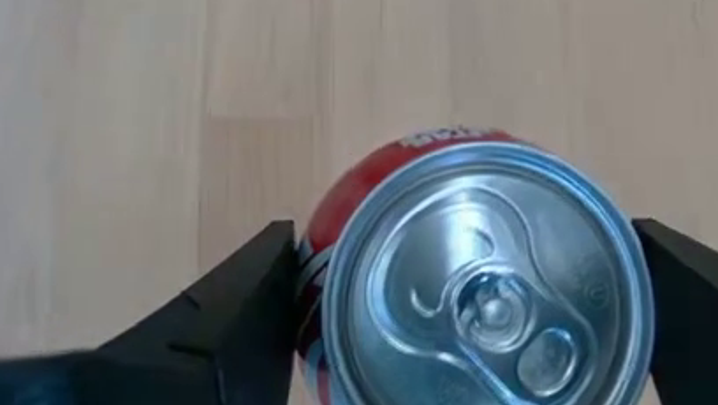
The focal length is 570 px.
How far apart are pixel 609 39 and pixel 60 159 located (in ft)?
0.721

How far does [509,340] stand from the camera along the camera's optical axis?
0.090 metres

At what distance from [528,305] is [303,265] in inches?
1.41

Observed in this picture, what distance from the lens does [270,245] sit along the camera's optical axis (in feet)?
0.309

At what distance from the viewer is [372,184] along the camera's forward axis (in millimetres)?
92

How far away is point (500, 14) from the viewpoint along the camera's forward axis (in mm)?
229

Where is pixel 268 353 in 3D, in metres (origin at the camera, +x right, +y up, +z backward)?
(-0.011, -0.018, -0.073)

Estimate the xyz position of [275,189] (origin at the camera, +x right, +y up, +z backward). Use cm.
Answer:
(-3.1, 0.5, -21.7)

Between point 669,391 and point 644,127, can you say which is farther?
point 644,127

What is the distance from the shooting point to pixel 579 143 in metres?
0.225

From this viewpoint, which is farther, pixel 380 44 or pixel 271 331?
pixel 380 44

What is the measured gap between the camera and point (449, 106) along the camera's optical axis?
0.734 ft

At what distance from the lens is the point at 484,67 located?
22.6cm

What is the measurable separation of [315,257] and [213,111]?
0.460ft

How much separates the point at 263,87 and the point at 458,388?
0.521 feet

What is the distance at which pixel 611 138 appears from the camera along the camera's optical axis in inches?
8.88

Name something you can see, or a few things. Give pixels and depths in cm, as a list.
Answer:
- can (470,301): 9.0 cm
